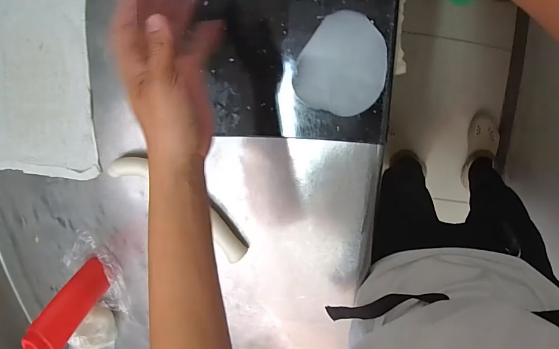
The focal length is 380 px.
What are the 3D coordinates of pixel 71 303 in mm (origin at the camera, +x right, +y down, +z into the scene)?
(-357, 191, 529)

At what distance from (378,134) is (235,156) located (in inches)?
7.27

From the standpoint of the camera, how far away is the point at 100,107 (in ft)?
1.69

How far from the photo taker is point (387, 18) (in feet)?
1.23

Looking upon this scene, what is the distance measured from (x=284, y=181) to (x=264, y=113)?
0.10 metres

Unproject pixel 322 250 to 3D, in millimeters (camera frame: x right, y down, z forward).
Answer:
(61, 108, 522)

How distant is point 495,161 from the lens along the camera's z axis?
43.82 inches

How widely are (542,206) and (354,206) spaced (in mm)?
654

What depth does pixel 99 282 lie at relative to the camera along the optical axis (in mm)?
585

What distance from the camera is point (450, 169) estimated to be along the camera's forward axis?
123.2 centimetres

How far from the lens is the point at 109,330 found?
641 millimetres

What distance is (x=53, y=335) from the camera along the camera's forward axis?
18.52 inches

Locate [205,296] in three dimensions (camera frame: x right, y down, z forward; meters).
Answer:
(-0.065, 0.101, 0.303)

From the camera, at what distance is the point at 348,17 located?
0.39 metres

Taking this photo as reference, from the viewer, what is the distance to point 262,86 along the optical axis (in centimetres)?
43.4
